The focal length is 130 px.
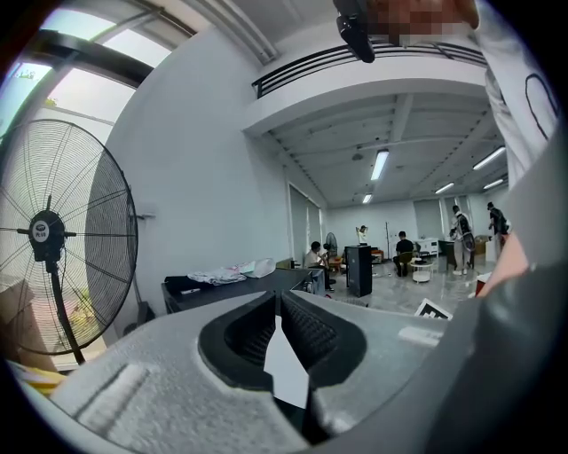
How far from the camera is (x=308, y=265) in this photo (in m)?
3.228

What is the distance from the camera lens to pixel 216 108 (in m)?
1.068

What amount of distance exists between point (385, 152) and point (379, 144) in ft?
1.437

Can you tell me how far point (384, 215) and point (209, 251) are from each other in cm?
596.8

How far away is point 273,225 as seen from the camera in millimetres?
1904

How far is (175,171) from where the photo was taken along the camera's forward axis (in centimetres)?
77.0

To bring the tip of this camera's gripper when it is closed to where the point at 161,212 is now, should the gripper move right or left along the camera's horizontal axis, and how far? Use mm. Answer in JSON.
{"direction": "left", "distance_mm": 776}

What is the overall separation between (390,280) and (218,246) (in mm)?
4116

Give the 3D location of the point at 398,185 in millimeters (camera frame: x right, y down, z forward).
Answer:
(4082, -1374, 3725)

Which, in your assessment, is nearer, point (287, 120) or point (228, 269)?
point (228, 269)

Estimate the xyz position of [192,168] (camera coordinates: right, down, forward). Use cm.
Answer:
(-70.0, -44.6, 88.9)

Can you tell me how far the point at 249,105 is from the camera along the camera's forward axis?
4.743ft

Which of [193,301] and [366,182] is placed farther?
[366,182]

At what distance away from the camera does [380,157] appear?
1862mm

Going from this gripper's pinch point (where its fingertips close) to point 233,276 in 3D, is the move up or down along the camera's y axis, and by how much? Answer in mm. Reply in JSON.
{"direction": "down", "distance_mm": 189}

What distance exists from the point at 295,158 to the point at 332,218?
356.8 cm

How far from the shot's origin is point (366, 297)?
2.291 metres

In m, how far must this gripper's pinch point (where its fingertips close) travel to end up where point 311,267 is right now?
3.277

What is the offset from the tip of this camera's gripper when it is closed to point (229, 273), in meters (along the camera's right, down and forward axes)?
(-0.262, 0.185, 0.498)

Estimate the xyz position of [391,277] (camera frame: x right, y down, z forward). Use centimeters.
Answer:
(319.2, 151.9, 308.7)

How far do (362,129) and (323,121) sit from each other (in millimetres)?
686

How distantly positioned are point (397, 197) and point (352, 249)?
3923 millimetres

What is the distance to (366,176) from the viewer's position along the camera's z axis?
3366 millimetres

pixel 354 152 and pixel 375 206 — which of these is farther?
pixel 375 206

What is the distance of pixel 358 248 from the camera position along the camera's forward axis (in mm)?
2482

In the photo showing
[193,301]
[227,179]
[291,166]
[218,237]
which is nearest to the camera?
[193,301]

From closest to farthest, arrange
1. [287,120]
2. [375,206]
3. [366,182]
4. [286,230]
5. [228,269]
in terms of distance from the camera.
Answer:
[228,269] → [287,120] → [286,230] → [366,182] → [375,206]
